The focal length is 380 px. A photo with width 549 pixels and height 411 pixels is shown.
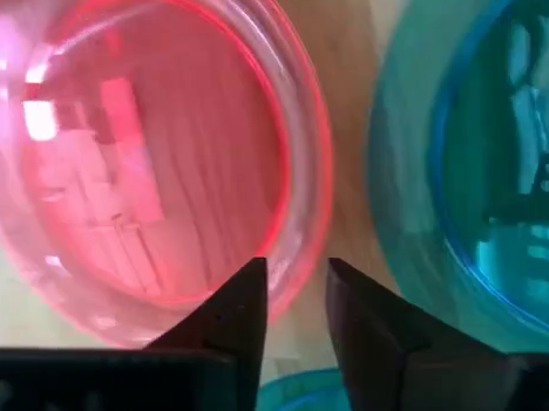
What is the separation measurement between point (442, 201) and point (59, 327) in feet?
0.617

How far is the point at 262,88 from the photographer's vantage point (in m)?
0.126

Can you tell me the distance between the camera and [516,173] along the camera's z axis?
108 millimetres

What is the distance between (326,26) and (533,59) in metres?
0.057

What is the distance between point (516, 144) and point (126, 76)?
132mm

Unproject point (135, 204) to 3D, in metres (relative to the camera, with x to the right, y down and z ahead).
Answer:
(-0.057, 0.000, 0.155)

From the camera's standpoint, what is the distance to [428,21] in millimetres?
107

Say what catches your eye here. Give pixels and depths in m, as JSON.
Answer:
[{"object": "pink plate", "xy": [142, 171], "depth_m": 0.150}, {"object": "teal plate", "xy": [523, 171], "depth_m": 0.108}]

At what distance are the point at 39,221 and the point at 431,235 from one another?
0.556 ft

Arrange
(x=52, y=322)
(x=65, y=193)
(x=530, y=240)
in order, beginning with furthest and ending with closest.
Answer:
(x=52, y=322)
(x=65, y=193)
(x=530, y=240)

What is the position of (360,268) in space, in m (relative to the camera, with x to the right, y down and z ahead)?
(0.029, 0.022, 0.130)

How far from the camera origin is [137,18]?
134 mm

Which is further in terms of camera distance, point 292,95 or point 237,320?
point 292,95

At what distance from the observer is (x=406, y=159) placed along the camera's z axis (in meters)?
0.117

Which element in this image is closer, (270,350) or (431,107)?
(431,107)

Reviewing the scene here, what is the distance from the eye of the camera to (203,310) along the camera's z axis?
7.1cm

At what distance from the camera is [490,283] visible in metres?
0.118

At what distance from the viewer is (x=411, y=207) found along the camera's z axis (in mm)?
120
